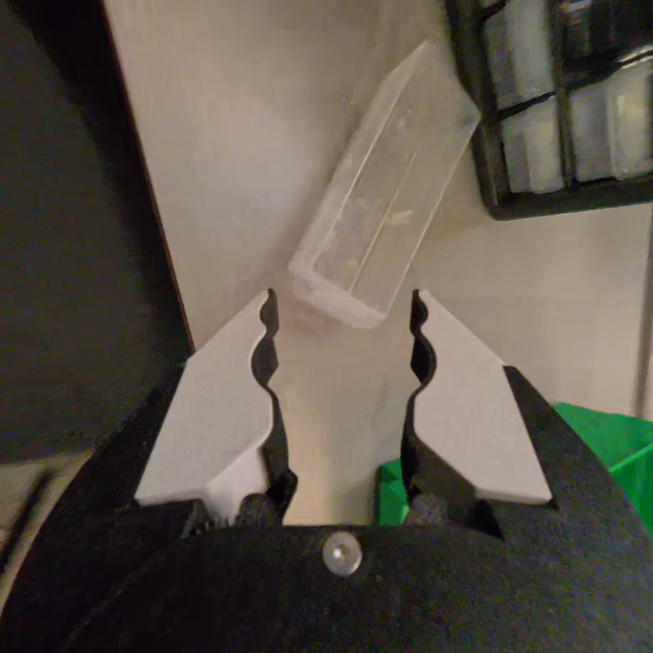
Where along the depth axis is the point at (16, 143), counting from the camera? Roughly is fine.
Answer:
0.15 meters.
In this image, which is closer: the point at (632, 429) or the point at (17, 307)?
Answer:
The point at (17, 307).
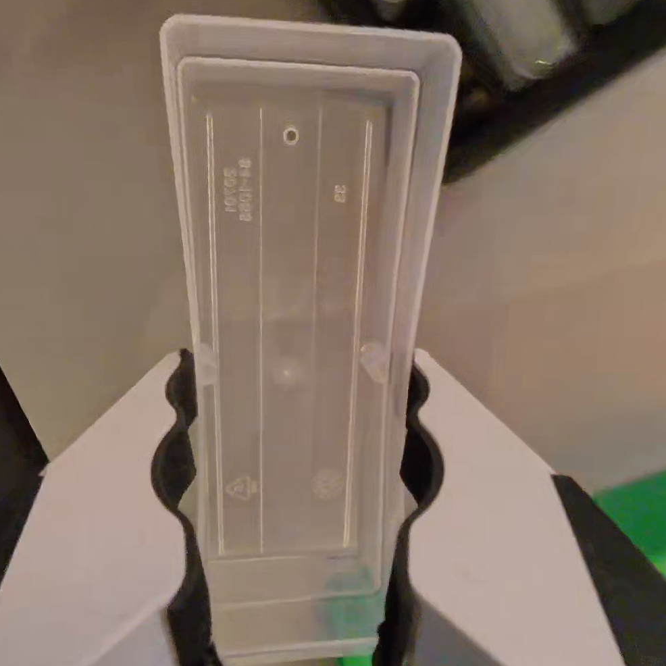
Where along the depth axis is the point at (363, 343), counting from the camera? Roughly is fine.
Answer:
0.16 meters.
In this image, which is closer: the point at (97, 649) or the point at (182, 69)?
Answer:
The point at (97, 649).
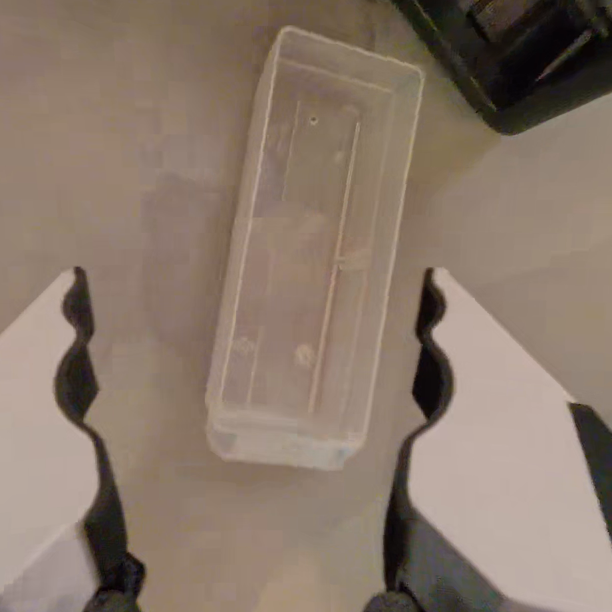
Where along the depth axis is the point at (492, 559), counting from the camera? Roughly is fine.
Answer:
0.07 meters.
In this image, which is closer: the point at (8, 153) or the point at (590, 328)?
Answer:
The point at (8, 153).
